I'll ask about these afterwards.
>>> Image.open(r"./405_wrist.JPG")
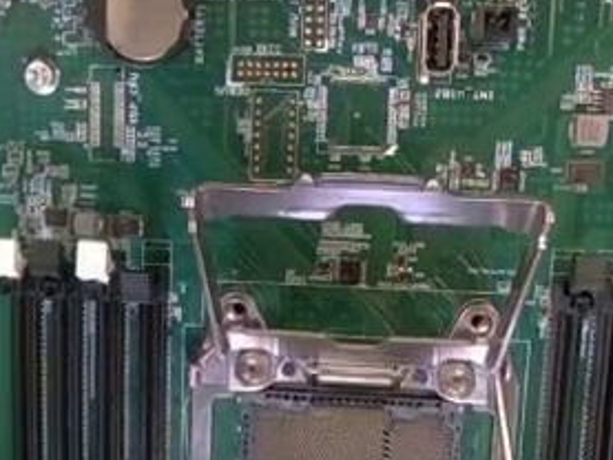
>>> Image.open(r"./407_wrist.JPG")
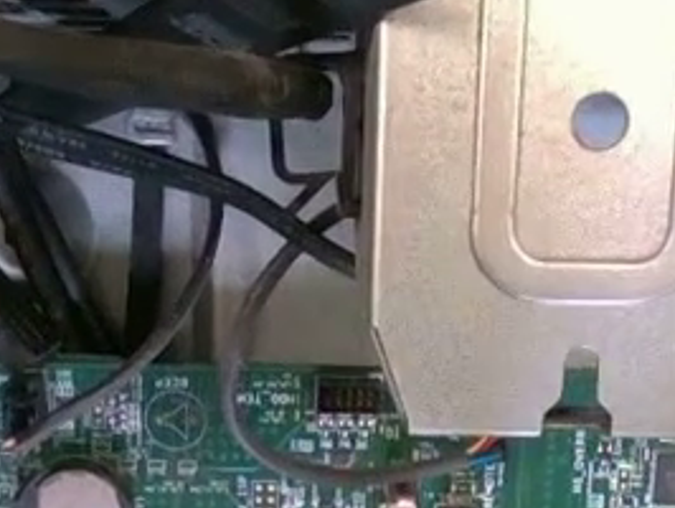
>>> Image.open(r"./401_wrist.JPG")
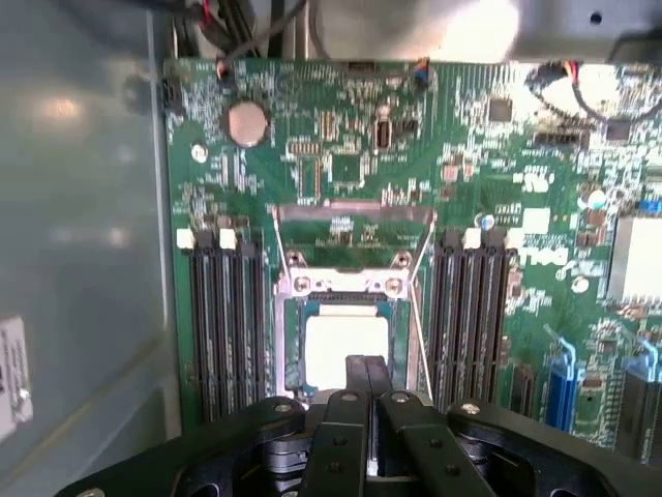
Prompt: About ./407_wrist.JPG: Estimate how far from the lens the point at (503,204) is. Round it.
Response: Approximately 4 in

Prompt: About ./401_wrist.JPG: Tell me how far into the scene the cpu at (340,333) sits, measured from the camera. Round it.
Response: Approximately 8 in

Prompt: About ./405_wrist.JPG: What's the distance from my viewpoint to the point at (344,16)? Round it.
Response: Approximately 8 in

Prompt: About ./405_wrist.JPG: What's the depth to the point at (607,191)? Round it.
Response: Approximately 8 in

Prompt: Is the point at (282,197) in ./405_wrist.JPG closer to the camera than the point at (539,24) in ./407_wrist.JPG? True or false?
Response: False

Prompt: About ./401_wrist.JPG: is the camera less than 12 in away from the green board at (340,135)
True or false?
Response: True

